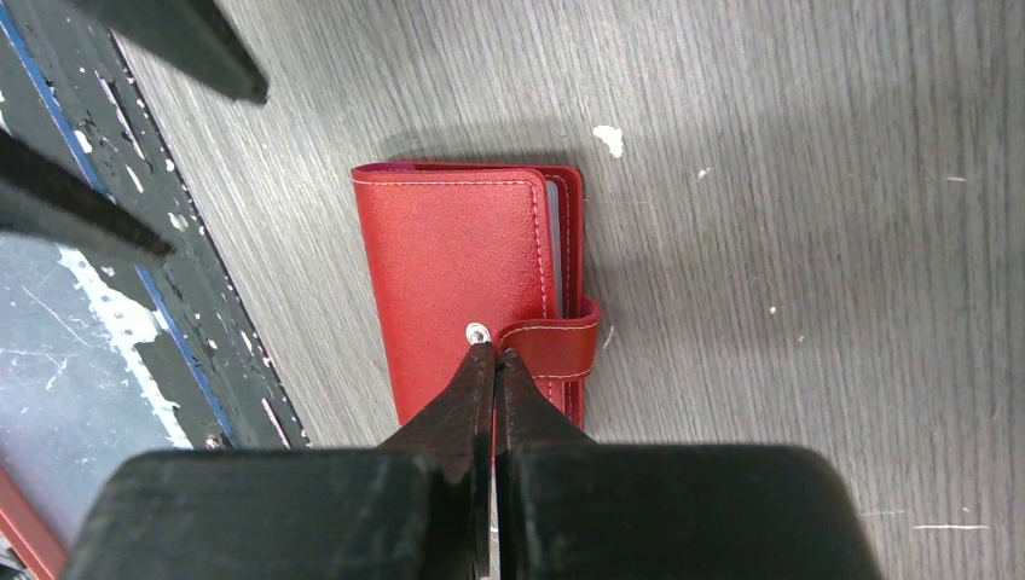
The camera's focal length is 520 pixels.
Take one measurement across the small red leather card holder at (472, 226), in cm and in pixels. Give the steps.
True size: about 7.1 cm
Opposite edges: (375, 294), (583, 294)
Apparent size = 583 - 375 = 208 px
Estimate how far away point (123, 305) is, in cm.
29.1
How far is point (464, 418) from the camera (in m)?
0.093
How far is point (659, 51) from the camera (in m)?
0.135
